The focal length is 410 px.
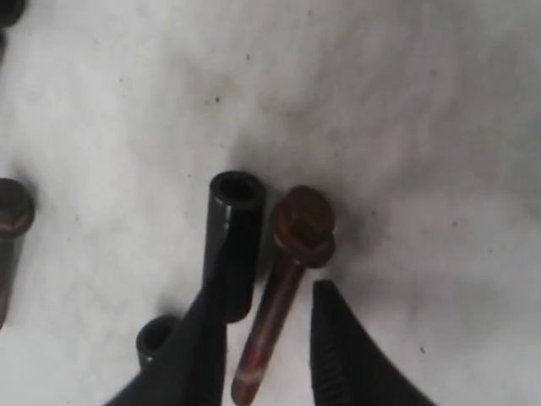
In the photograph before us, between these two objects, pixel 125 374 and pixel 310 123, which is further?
pixel 125 374

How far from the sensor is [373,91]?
97 millimetres

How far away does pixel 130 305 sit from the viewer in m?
0.146

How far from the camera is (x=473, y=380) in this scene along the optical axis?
12.2 centimetres

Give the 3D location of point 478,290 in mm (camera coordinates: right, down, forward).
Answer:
(53, 27, 110)

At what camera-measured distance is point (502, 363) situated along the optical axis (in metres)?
0.117

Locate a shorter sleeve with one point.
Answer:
[156,338]

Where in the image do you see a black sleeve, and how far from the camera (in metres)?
[232, 245], 0.106 metres

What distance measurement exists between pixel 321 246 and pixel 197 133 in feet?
0.150

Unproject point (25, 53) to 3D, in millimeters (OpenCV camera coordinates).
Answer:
(-72, -38, 121)

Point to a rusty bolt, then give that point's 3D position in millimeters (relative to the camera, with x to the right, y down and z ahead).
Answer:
(292,271), at (5, 21, 105)

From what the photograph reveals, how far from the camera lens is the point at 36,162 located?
13.5cm

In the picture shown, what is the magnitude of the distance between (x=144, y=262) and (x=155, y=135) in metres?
0.045

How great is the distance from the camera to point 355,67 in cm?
9.6

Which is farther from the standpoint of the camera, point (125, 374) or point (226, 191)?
point (125, 374)

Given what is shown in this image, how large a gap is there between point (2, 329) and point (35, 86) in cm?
10.9

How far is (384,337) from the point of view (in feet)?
0.405

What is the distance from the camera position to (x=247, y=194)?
108mm

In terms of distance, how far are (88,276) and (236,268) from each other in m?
0.067
